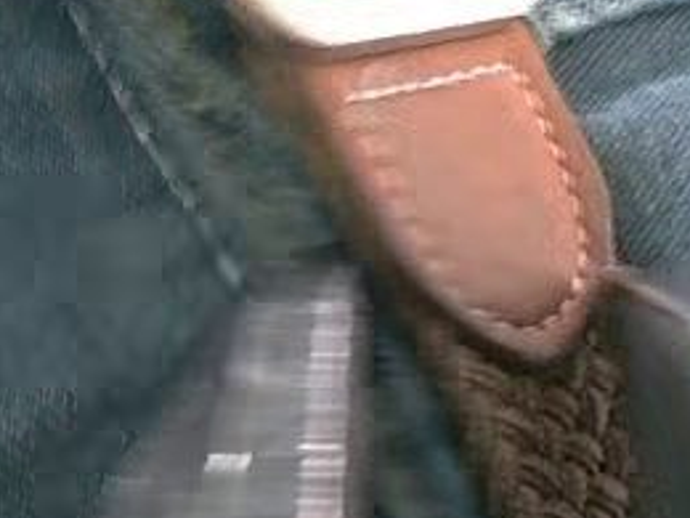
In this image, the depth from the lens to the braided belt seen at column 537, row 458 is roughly 9.3 centimetres.
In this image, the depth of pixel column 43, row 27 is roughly 10.9 centimetres.
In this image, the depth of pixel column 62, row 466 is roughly 9.8 centimetres.
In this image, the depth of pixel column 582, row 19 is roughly 12.4 centimetres.
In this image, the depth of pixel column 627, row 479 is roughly 9.3 centimetres.
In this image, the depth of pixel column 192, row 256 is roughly 10.9 centimetres.
